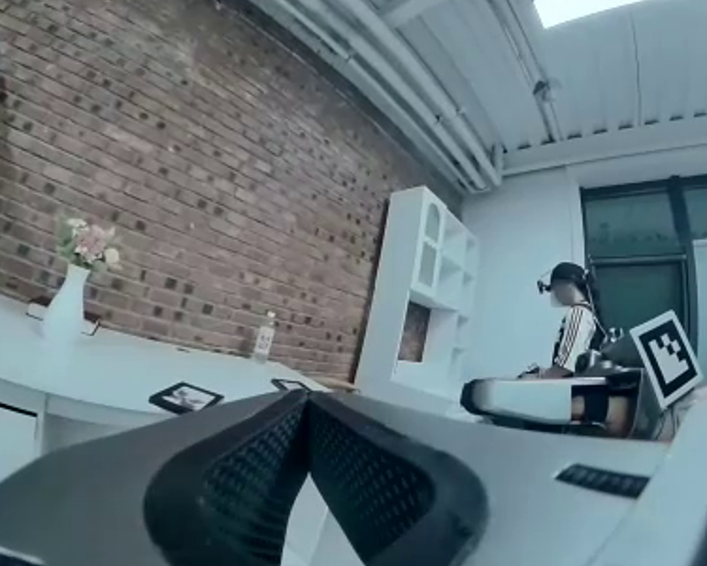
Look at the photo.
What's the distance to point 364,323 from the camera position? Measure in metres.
1.9 m
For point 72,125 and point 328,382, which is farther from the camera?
Point 328,382
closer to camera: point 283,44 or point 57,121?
Point 57,121
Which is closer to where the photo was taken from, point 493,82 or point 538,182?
Point 493,82
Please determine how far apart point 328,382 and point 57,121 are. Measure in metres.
1.8 m
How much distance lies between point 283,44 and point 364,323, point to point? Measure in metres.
1.8 m
